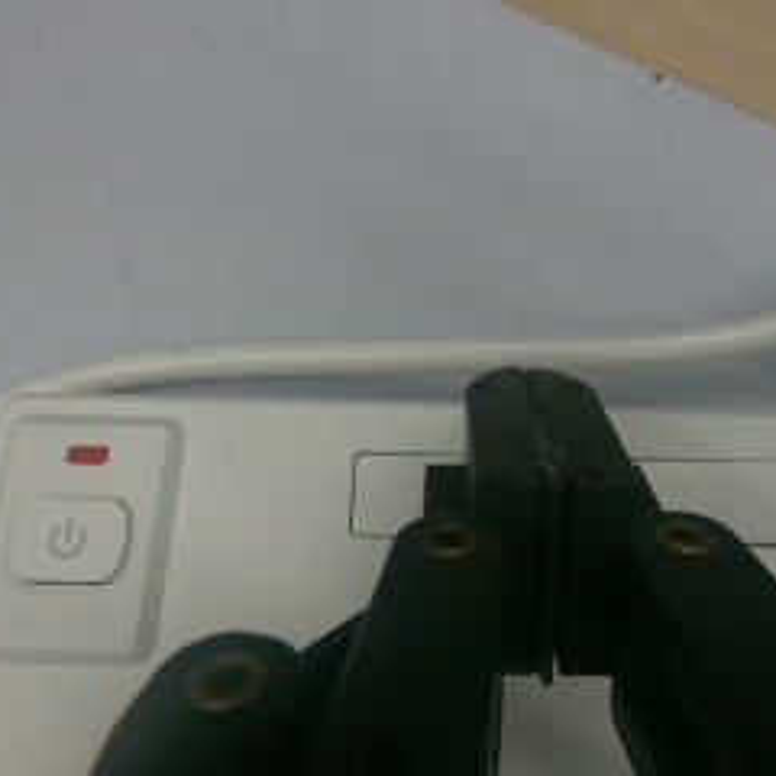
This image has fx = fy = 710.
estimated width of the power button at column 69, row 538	1.8 cm
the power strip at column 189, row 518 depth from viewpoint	11.4 cm
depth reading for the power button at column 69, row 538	11.1 cm
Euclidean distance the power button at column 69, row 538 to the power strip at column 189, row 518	1.8 cm
